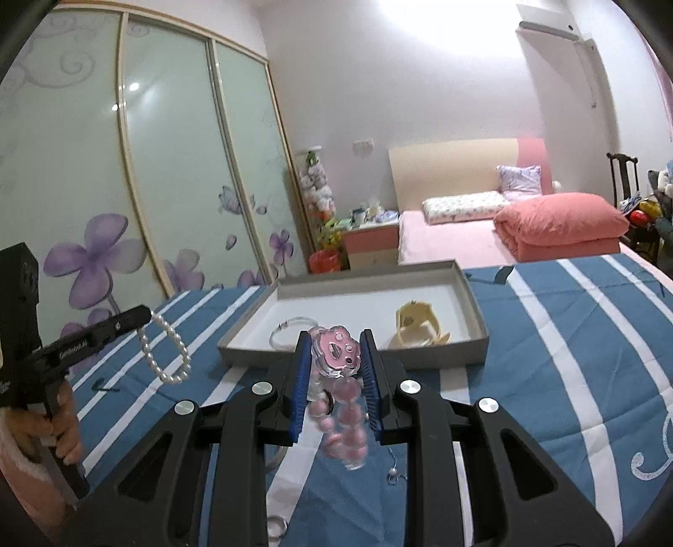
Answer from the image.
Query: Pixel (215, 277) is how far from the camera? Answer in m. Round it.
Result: Maybe 1.31 m.
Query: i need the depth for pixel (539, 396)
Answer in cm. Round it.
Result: Roughly 16 cm.
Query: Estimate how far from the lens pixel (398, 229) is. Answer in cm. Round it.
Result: Approximately 191 cm.
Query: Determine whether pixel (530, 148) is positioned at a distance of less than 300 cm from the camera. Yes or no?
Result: yes
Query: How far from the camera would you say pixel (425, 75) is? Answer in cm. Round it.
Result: It's about 162 cm away.
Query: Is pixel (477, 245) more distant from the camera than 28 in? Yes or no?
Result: yes
